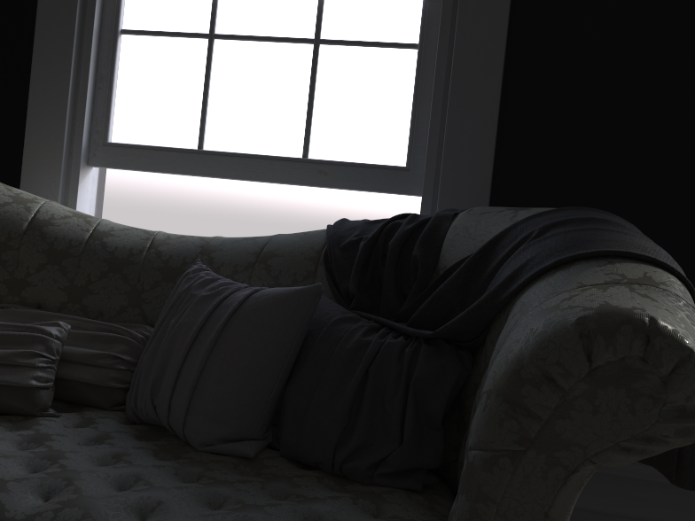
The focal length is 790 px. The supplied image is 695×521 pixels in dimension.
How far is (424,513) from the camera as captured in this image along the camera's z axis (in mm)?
1673

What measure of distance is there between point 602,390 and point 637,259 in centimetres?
41

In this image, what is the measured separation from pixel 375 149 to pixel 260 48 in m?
0.61

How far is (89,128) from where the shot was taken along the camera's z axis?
313 centimetres

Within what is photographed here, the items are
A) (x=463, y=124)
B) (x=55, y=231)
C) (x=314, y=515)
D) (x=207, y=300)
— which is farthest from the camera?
(x=463, y=124)

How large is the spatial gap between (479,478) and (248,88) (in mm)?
2122

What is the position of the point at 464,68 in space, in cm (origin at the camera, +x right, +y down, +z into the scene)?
(41, -68, 277)

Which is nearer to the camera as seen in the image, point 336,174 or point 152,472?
point 152,472

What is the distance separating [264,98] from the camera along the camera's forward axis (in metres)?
3.03

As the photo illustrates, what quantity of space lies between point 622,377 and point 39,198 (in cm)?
214

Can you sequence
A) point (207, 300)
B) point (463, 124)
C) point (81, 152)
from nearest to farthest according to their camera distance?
point (207, 300) < point (463, 124) < point (81, 152)

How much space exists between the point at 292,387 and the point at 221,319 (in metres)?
0.25

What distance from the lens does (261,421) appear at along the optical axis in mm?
1962

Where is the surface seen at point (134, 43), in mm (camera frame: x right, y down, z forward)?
(-858, -872, 3130)

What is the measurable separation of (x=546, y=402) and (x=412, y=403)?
1.98 ft

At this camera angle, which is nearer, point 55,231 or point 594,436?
point 594,436

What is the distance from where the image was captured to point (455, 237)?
210 cm

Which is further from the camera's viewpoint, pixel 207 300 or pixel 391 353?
pixel 207 300

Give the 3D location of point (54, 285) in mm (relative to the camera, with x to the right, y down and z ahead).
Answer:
(-921, 79, 2455)

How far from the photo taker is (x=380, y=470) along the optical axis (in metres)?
1.79

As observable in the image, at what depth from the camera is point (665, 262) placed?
1518mm

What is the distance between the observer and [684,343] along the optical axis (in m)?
1.18

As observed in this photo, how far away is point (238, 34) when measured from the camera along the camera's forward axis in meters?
3.04
